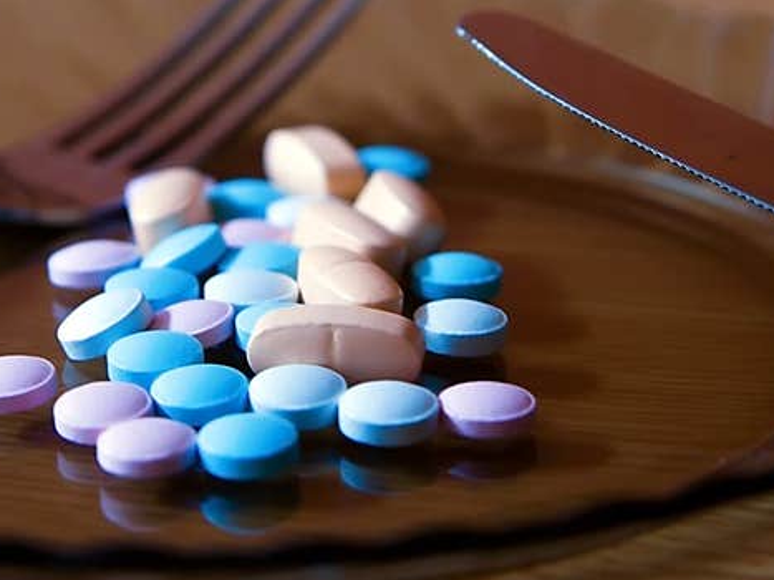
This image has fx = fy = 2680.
Query: I want to know how far the lone blue pill @ x=247, y=446 is from the camera. (Unit: mm) No need to be exact. Digits only.
Result: 265
Query: What distance separates the round tablet @ x=199, y=391 from the pink pill @ x=7, y=385? (Unit: mm) No need to be exact. Digits only.
Result: 21
Query: How far does the round tablet @ x=199, y=391 lie from the point of view of this shot? (Unit: mm) No need to be exact. Digits only.
Result: 279
Query: Compute the depth of the oval tablet @ x=338, y=342 in camera coordinates. (Unit: mm) No need to be exact. Digits only.
Result: 285
Query: Distance of the purple pill @ x=146, y=448 relative to the oval tablet @ x=338, y=342? (Unit: mm) No need to be exact. Digits only.
Result: 28
Query: Find the distance between the purple pill @ x=146, y=448 and the camera. (Unit: mm) No need to be exact. Digits only.
Result: 265
